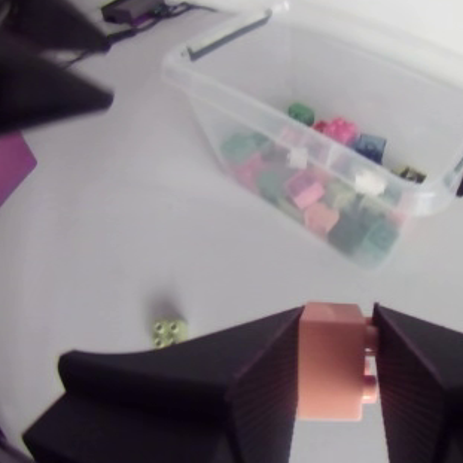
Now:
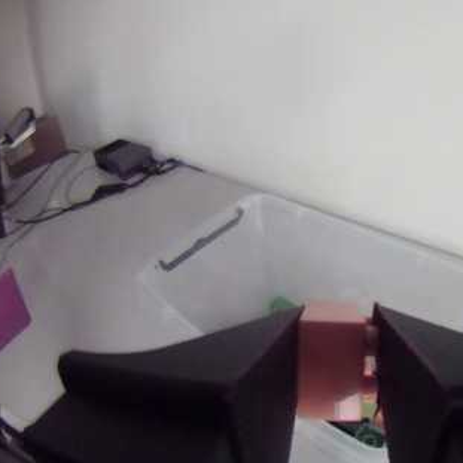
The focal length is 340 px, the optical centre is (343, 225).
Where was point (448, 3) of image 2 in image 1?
out of view
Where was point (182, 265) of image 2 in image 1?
[209, 56]
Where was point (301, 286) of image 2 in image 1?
[322, 97]
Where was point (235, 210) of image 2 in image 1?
[264, 11]
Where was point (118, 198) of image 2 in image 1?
[128, 42]
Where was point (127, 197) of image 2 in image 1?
[137, 40]
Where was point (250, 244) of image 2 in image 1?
[275, 48]
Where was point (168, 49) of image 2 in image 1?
out of view
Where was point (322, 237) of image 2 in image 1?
[351, 36]
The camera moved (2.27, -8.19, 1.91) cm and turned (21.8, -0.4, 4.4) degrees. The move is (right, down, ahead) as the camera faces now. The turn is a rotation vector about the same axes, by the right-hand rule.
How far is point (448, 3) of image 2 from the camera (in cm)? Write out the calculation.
Match in image 1: out of view, so can't triangulate
Depth by eye ≈ 37.7 cm
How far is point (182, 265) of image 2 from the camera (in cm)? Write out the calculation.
Match in image 1: (209, 56)
Lens distortion: too large to triangulate
Depth by eye ≈ 32.6 cm
